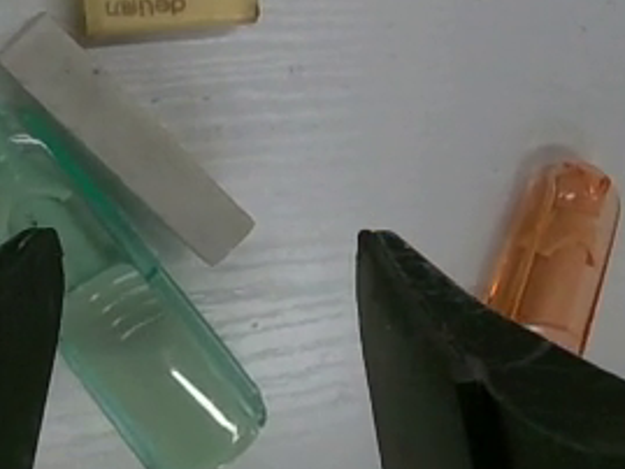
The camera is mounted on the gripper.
- A point further along the ray from the white bar past the orange tube lies on which side of the orange tube, left or right?
- Right.
- If the camera pans right, will the orange tube drift toward the middle of the frame?
- Yes.
- If I flick the white bar sideways toward whichever left-or-right border of the image is closest, does it go left or right?
- Left.
